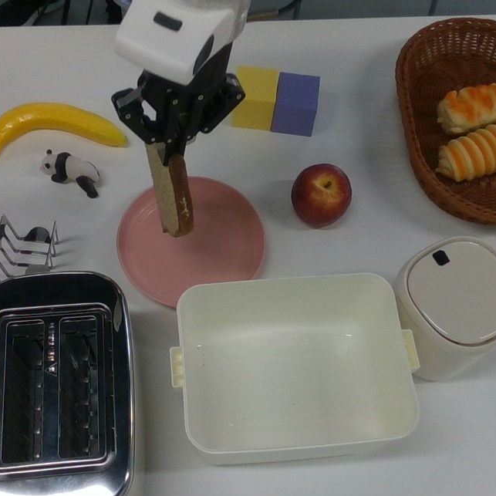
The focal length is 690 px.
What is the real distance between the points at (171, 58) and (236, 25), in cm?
7.4
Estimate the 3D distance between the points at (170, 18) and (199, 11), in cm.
2.3
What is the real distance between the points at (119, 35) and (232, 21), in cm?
8.9
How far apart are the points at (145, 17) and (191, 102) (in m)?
0.140
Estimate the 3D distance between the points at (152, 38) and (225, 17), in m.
0.060
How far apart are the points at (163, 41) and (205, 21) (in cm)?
3.6
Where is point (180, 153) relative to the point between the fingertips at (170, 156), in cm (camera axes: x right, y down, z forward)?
1.2, 0.0, -1.4
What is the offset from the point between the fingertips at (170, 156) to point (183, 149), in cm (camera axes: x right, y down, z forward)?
1.6, -0.4, -1.9
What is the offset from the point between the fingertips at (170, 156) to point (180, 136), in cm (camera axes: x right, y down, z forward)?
1.2, -1.4, -3.1
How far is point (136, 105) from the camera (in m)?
0.635
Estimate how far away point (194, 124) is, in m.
0.669
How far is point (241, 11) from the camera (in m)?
0.539
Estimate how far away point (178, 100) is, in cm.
62.9
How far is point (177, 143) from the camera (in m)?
0.706
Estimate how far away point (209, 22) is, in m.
0.516
